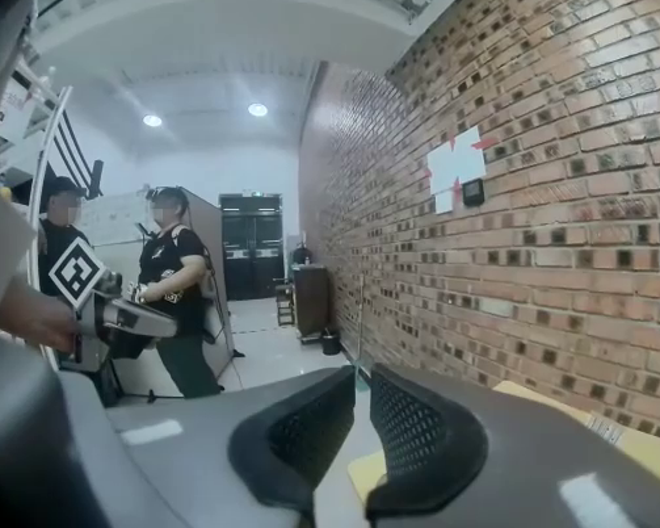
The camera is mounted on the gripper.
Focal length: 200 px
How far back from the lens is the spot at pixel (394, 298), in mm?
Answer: That's 1187 mm.
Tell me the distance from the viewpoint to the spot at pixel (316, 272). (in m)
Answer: Approximately 2.579 m.
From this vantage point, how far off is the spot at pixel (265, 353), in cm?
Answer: It's roughly 245.0 cm from the lens.
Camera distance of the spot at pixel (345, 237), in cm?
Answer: 200.8 cm or so.
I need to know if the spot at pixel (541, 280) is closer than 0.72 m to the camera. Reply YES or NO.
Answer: YES
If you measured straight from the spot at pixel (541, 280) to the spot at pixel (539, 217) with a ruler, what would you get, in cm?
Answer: They're about 18.8 cm apart.
